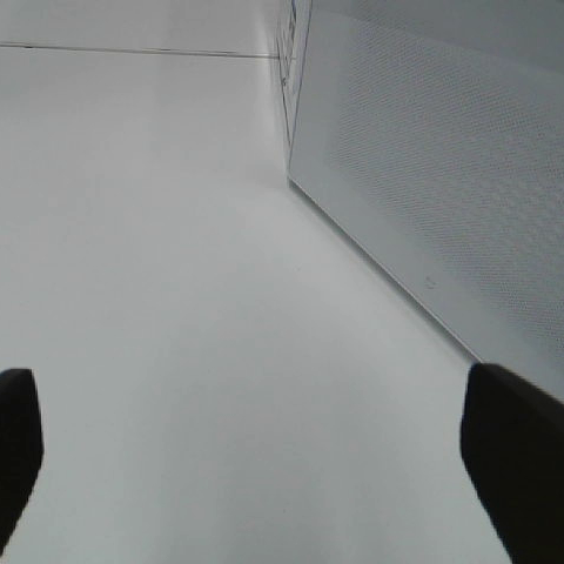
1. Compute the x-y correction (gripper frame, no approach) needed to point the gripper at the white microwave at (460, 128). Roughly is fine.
Right: 13 centimetres, then up: 2 centimetres.
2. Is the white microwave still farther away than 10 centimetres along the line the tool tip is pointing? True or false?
True.
